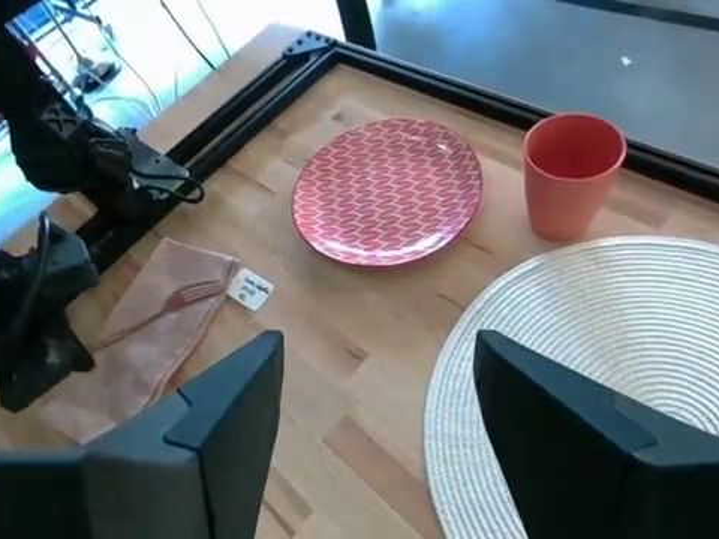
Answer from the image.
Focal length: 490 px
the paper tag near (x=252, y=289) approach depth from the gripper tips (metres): 0.396
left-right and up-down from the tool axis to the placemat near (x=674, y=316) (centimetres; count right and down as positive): [+27.3, +12.5]
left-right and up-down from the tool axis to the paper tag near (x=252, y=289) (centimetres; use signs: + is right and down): [-10.7, +15.2]
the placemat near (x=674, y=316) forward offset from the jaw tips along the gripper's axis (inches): 10.7
